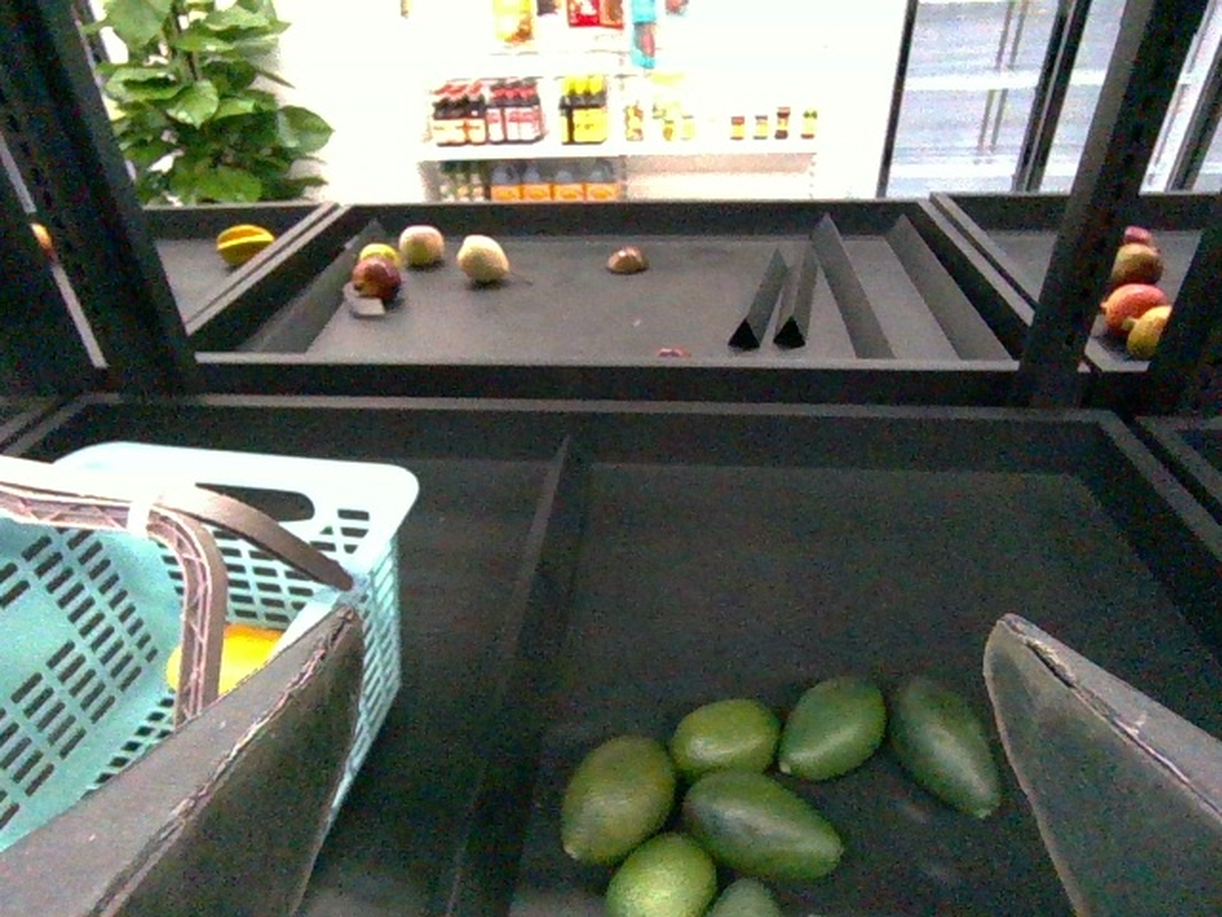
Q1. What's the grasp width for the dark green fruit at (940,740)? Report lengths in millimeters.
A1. 60 millimeters

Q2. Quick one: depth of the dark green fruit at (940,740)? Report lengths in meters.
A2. 0.510 meters

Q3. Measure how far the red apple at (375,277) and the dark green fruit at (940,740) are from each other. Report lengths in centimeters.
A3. 111.4 centimeters

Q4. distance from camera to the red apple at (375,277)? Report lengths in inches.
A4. 50.5 inches

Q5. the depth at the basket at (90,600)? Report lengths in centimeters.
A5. 55.4 centimeters

